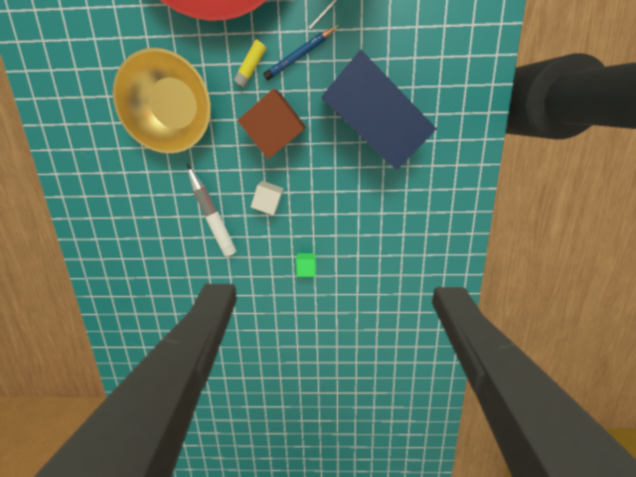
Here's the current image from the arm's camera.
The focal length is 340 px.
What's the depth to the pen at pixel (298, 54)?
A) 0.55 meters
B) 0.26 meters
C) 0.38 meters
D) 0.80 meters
C
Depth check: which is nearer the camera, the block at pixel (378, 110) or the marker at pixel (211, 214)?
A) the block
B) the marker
A
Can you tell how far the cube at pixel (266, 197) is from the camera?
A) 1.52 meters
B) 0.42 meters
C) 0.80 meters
B
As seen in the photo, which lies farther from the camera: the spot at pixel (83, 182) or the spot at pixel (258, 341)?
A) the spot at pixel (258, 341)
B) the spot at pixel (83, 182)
A
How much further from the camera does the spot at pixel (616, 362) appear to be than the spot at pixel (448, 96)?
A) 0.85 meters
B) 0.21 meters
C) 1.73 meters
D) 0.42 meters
A
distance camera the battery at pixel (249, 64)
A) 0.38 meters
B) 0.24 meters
A
